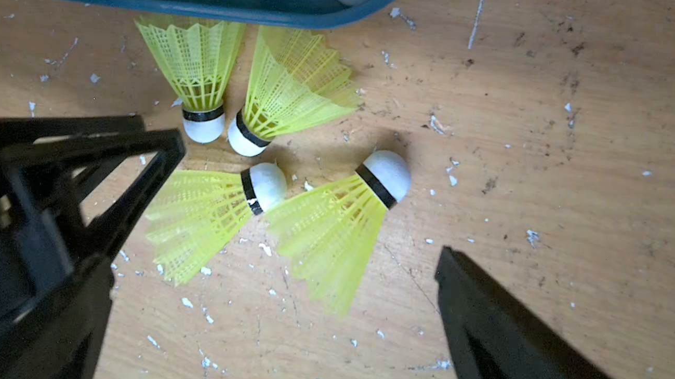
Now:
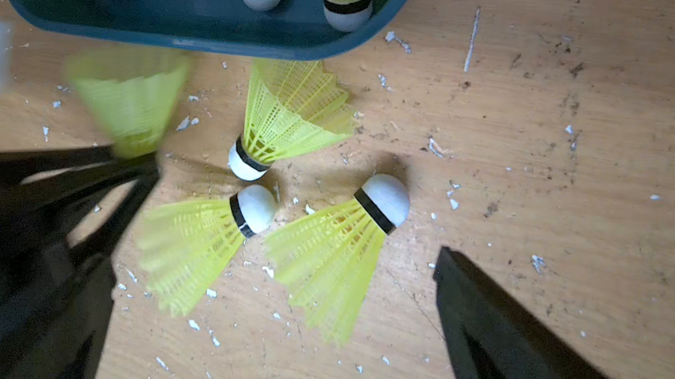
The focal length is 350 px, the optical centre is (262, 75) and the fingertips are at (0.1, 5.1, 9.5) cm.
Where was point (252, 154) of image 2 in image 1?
[253, 129]
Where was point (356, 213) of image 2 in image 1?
[356, 189]
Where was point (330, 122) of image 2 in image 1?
[335, 96]
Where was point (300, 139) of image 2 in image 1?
[305, 112]
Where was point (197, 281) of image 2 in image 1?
[201, 256]
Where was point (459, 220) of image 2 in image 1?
[458, 196]
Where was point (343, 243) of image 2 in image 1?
[343, 219]
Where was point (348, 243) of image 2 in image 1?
[348, 219]
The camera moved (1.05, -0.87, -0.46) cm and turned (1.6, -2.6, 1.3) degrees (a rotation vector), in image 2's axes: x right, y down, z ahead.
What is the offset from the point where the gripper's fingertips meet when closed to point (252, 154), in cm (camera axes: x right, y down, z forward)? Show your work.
Match in image 1: (253, 129)
Lens distortion: small
Corrected for the turn = (253, 129) rotated by (-1.6, 2.6, -1.3) degrees = (270, 139)
Parallax in x = 270 - 252 = 18 px
Pixels from centre = 270 - 262 = 8 px
Depth = (focal length × move right - pixels from centre × move ahead) / parallax = (350 × 1.05 - 8 × (-0.46)) / 18 = (367.5 - (-3.68)) / 18 = 371.18 / 18 = 20.6 cm
Right of the camera ≈ -0.6 cm
Down from the camera ≈ 4.4 cm
From the fingertips = (right, down, depth) - fingertips = (-0.6, 4.4, 20.6) - (0.1, 5.1, 9.5) = (-0.7, -0.7, 11.1) cm
Is that point where the fingertips would close? no
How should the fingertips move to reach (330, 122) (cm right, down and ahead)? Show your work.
Match in image 1: (335, 96)
Lens distortion: small
Corrected for the turn = (335, 96) rotated by (-1.6, 2.6, -1.3) degrees = (352, 104)
Parallax in x = 352 - 330 = 22 px
Pixels from centre = 352 - 262 = 90 px
Depth = (focal length × move right - pixels from centre × move ahead) / parallax = (350 × 1.05 - 90 × (-0.46)) / 22 = (367.5 - (-41.4)) / 22 = 408.9 / 22 = 18.6 cm
Right of the camera ≈ 3.6 cm
Down from the camera ≈ 2.3 cm
From the fingertips = (right, down, depth) - fingertips = (3.6, 2.3, 18.6) - (0.1, 5.1, 9.5) = (3.5, -2.8, 9.1) cm
Is that point where the fingertips would close? no
